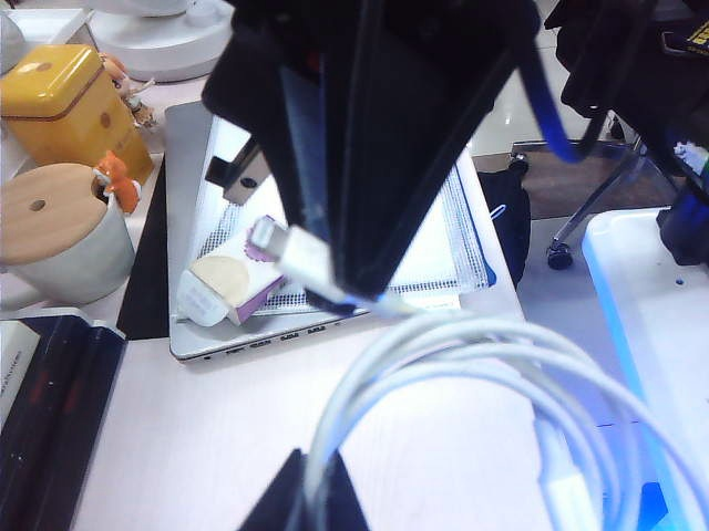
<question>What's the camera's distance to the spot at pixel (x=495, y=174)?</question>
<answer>102.9cm</answer>
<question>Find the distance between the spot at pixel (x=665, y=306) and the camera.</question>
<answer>39.1cm</answer>
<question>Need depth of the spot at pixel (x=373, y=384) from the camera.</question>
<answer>9.7cm</answer>
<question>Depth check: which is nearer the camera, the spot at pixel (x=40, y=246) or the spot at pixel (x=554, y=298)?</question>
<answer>The spot at pixel (x=40, y=246)</answer>
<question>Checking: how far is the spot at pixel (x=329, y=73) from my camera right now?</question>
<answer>10.7cm</answer>
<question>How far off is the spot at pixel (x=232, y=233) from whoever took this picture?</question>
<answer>42.4cm</answer>
